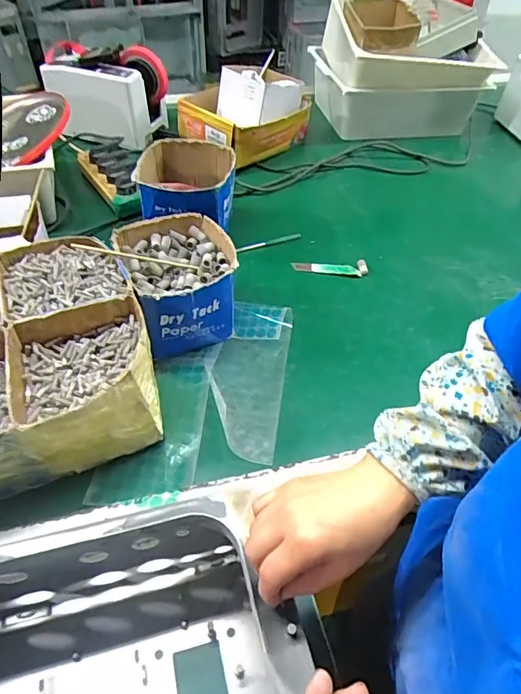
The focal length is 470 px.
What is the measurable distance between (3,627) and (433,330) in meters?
0.602

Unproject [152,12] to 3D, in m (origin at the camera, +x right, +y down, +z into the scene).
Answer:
(-0.521, -1.614, 2.284)

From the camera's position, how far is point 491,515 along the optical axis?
0.219 m

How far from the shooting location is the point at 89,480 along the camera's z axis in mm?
501

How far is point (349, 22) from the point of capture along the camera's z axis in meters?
0.911

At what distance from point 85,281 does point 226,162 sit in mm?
350

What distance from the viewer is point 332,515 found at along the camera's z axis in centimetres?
31.1

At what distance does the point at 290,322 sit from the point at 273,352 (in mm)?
54

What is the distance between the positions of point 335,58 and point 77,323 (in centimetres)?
88.2

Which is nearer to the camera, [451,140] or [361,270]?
[361,270]

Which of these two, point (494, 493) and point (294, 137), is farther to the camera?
point (294, 137)

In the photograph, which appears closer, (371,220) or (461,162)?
(371,220)

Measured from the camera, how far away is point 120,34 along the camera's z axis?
2161 millimetres

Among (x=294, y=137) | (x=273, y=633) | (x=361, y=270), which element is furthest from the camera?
(x=294, y=137)

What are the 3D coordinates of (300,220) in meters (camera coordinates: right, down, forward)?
(0.070, -0.222, 0.831)

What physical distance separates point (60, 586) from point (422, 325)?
542 millimetres

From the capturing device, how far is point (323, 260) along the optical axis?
0.765 m

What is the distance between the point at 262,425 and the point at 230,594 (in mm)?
187

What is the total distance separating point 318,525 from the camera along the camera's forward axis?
0.999 feet

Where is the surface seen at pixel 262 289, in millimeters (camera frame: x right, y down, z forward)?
(3, -87, 714)

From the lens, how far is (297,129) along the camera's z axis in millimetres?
943

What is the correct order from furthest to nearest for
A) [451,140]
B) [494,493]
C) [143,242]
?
[451,140] → [143,242] → [494,493]

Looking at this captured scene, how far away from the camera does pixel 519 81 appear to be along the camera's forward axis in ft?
3.321
